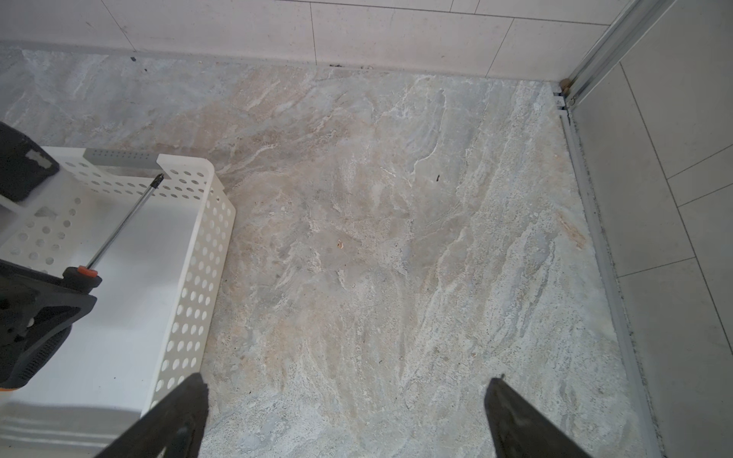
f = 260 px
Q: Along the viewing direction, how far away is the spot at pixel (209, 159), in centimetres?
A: About 38.3 cm.
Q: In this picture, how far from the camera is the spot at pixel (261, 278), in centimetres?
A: About 32.2 cm from the camera.
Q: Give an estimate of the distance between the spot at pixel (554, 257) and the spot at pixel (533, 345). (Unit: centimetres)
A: They're about 11.2 cm apart.
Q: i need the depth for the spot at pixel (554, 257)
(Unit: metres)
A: 0.335 m from the camera.
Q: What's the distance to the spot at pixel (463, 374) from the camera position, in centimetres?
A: Roughly 28.8 cm from the viewpoint.
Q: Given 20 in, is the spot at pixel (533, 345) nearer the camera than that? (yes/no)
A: yes
